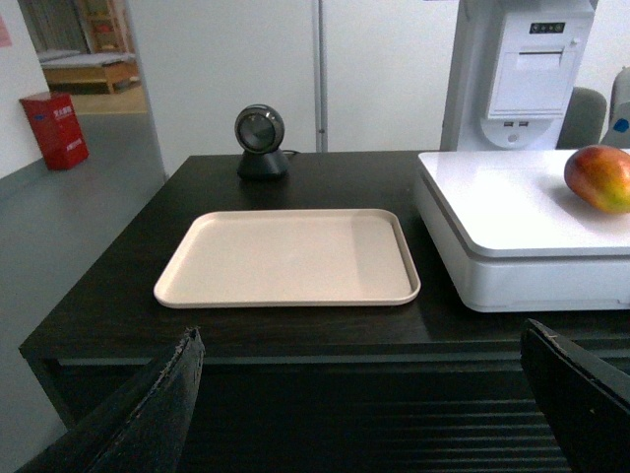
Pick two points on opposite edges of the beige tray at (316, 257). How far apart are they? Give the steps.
Real span ≈ 30.1 cm
Opposite edges: (170, 260), (410, 256)
Apparent span = sqrt((410 - 170)^2 + (260 - 256)^2) = 240 px
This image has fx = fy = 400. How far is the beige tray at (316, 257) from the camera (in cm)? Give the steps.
Distance = focal length * real span / apparent span = 400 * 30.1 / 240 = 50.2 cm
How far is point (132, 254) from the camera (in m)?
0.535
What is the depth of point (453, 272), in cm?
42.8
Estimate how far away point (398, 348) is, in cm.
38.4
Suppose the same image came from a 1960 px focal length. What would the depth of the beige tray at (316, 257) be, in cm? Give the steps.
Distance = focal length * real span / apparent span = 1960 * 30.1 / 240 = 245.8 cm
